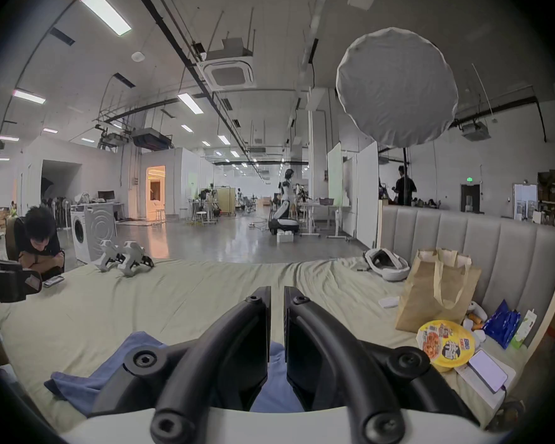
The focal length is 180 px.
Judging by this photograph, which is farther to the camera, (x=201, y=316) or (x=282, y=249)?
(x=282, y=249)

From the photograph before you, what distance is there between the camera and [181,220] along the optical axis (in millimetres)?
6128

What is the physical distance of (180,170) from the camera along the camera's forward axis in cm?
613.6

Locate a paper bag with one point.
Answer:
[435,294]

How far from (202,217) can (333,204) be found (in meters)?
3.888

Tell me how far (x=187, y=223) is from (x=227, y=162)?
3.015 metres

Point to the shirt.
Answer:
[82,385]

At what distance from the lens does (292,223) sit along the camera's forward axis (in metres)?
3.963

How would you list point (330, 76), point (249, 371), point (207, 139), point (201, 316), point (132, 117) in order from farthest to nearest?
point (207, 139) → point (132, 117) → point (330, 76) → point (201, 316) → point (249, 371)

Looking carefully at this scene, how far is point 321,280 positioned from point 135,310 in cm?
79.7

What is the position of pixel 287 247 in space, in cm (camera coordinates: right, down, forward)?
(17.4, 47.1, 322.1)

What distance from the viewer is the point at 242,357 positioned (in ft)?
0.202

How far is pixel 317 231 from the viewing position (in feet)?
14.396

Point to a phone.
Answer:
(488, 370)

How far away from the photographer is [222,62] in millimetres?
2152

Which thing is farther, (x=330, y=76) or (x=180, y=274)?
(x=330, y=76)

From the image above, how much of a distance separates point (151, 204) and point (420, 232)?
8034 mm

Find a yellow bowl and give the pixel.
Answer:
(445, 344)

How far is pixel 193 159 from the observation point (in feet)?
22.380

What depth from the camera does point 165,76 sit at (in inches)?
124.69

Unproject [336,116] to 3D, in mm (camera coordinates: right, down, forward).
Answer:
(2145, -3779, 5487)
